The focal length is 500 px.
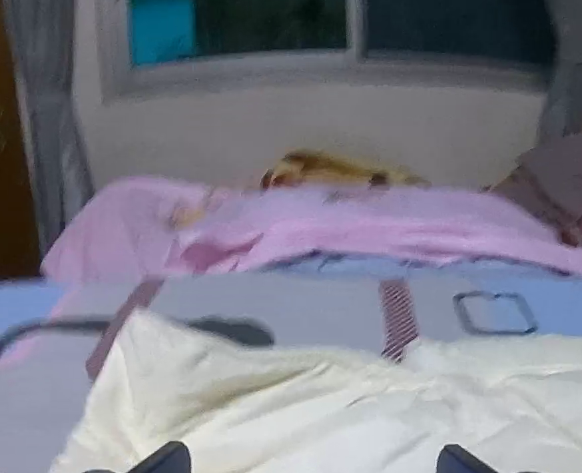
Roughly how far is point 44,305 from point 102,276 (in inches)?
17.19

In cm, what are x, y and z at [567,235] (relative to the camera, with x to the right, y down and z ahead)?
(73.5, -3.0, 119.4)

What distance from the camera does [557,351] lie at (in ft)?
0.865

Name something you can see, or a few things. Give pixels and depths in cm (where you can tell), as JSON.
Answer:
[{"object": "large cream garment", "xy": [395, 414]}, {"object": "pink blanket", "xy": [328, 228], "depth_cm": 62.5}]

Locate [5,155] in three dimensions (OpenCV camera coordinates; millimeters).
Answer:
(-1078, -354, 1664)

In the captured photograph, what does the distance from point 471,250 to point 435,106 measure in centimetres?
123.1

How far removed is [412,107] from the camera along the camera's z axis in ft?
5.518

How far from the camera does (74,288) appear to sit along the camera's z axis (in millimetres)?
475

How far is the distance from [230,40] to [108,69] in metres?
0.441

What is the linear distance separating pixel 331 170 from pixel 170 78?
0.706 m

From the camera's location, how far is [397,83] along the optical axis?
1667 mm

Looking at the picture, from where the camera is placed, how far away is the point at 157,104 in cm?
167.6

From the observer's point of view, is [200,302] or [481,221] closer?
[200,302]

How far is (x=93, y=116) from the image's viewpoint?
5.507ft

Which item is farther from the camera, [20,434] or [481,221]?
[481,221]

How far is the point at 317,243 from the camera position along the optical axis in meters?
0.601

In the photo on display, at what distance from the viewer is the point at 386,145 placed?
171.5 centimetres

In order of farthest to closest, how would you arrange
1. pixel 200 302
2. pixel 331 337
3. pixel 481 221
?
pixel 481 221
pixel 200 302
pixel 331 337
